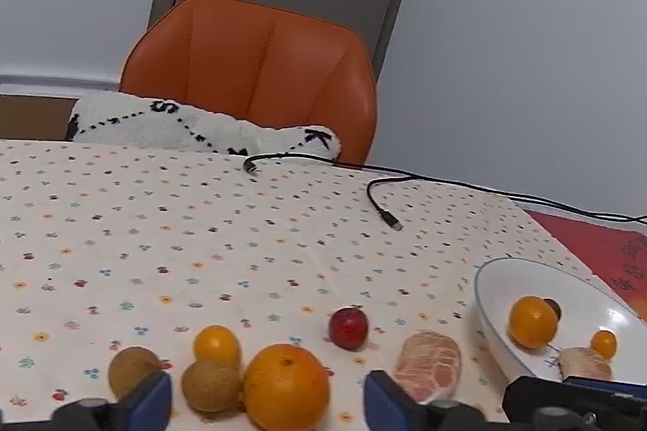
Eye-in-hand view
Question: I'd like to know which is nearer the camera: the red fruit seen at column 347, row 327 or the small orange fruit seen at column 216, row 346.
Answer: That would be the small orange fruit.

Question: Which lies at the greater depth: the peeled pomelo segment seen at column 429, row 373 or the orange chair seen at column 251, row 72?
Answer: The orange chair is the more distant one.

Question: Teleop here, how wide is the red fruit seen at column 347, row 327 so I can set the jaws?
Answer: About 2.5 cm, judging by the image.

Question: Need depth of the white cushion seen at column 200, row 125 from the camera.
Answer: Depth: 83.9 cm.

